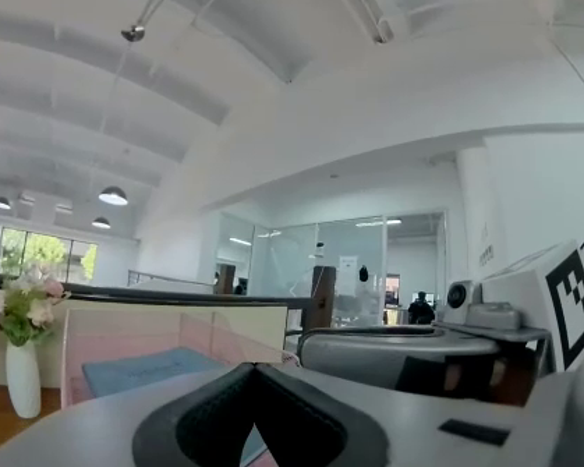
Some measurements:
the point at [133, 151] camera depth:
11 feet
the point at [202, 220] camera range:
11 feet
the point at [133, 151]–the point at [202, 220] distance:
7 feet
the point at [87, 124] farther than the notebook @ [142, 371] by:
8 feet
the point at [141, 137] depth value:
11 feet
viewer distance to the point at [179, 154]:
13 feet
